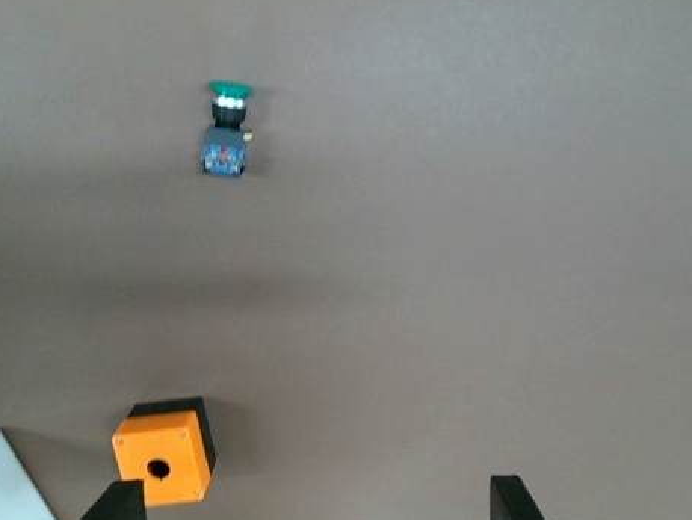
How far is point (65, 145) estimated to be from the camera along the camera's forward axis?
1.739 feet

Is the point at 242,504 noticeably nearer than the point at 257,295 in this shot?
No

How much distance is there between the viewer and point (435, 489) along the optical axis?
2.049 feet

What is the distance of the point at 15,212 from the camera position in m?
0.545

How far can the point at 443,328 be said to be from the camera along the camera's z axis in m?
0.577

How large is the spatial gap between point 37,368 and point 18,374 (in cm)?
2.0

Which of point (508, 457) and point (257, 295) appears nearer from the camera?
point (257, 295)

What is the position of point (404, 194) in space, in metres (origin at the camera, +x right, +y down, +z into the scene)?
(0.054, -0.061, 0.543)

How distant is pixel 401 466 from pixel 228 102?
0.405 meters

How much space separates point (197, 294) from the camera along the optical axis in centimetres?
56.6

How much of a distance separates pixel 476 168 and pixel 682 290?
24.4cm

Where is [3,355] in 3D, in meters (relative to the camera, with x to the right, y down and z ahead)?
(-0.339, 0.095, 0.580)

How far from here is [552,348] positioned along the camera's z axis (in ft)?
1.914

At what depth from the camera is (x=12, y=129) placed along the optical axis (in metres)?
0.526

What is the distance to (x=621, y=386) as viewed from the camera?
1.948 feet

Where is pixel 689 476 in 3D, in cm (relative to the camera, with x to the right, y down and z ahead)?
(37.7, 23.8, 62.3)

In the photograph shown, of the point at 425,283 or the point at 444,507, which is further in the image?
the point at 444,507

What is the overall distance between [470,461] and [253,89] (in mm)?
434

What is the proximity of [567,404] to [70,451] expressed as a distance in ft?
1.709

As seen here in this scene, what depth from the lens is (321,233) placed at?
1.812ft

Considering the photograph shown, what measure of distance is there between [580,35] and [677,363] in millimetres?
341
